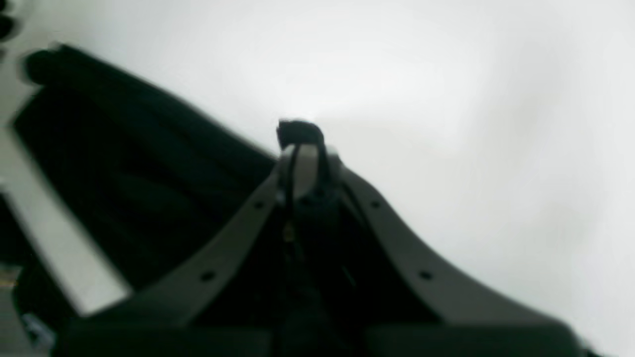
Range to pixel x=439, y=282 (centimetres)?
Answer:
Its depth is about 5.7 centimetres.
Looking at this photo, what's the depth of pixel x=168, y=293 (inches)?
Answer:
That's 2.1 inches.
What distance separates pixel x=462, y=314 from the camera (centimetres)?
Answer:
4.8 centimetres from the camera.
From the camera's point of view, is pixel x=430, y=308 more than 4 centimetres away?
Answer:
yes
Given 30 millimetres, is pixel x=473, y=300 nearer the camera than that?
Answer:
no
